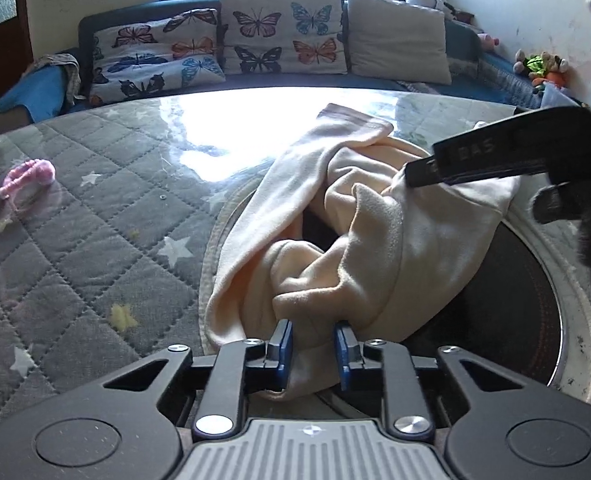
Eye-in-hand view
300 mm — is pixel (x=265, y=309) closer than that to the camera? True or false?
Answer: True.
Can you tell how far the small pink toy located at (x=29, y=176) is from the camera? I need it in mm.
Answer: 245
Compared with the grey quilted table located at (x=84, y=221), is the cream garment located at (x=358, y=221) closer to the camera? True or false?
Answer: True.
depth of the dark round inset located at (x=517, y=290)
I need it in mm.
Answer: 221
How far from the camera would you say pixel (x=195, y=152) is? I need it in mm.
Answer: 315
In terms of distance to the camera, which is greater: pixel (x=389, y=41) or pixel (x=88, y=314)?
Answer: pixel (x=389, y=41)
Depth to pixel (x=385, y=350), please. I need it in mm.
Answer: 96
